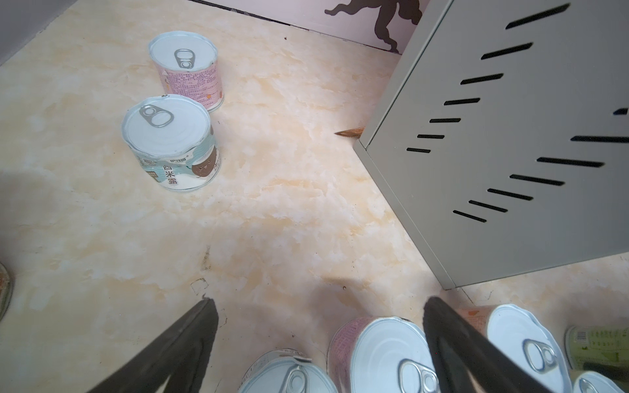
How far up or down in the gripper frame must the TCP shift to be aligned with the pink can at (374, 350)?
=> Should be 8.3 centimetres down.
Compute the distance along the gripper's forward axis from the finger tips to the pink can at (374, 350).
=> Approximately 3.1 centimetres.
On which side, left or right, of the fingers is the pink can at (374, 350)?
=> Right, judging by the image.
